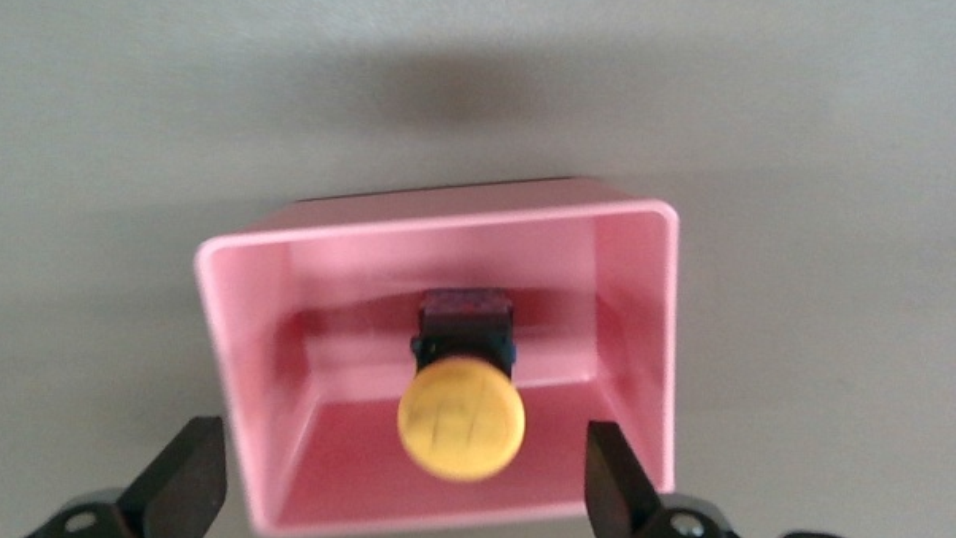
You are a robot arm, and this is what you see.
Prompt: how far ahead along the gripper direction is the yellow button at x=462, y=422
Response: Still 0.023 meters.

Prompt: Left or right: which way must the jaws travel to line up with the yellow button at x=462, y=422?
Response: It's right for the yellow button at x=462, y=422.

